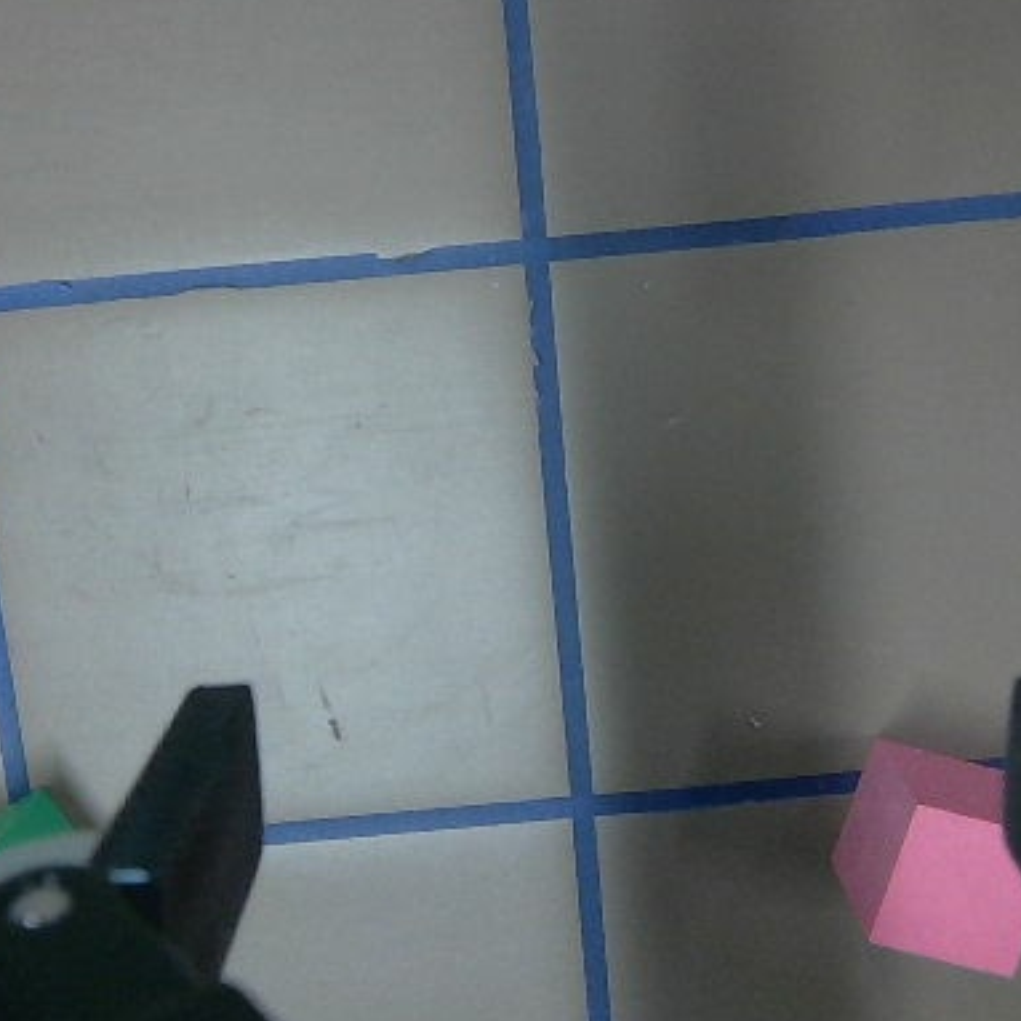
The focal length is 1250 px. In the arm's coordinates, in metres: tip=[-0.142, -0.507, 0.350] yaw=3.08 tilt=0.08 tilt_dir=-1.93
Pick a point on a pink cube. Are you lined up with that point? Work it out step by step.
Pink cube: at (937, 889)
Where the gripper would land: (570, 384)
Offset right in the image ≈ 0.139 m
Offset up in the image ≈ -0.194 m
Image right, in the arm's axes = (cos(yaw), sin(yaw)) = (cos(3.08), sin(3.08)) = (-0.998, 0.062)
Image up, in the arm's axes = (-sin(yaw), cos(yaw)) = (-0.062, -0.998)
Move = offset right × image right + offset up × image up = 0.139 × (-0.998, 0.062) + (-0.194) × (-0.062, -0.998) = (-0.127, 0.202) m
New position = tip + move = (-0.142, -0.507) + (-0.127, 0.202) = (-0.269, -0.305) m
Length of the move = √((-0.127)² + 0.202²) = 0.239 m
Lined up (within 0.02 m)? 0.239 ≥ 0.02, so no
